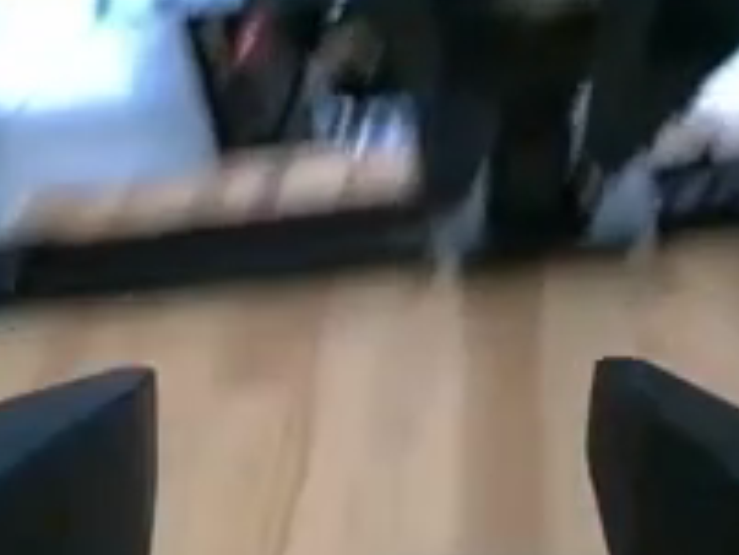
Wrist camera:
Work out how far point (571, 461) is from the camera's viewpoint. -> roughly 0.538 m
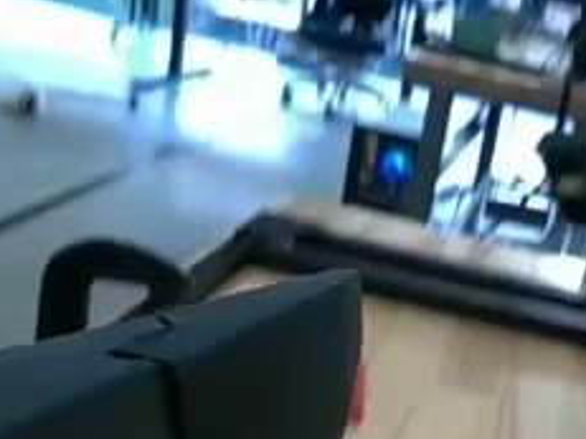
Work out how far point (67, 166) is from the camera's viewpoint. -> roughly 3.340 m
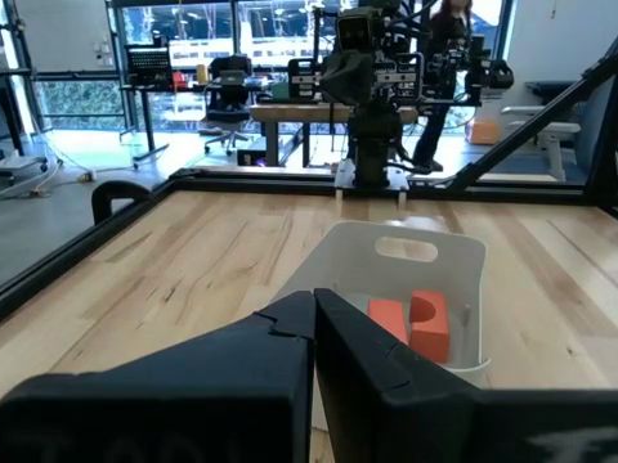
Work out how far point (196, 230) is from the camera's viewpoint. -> roughly 0.604 m
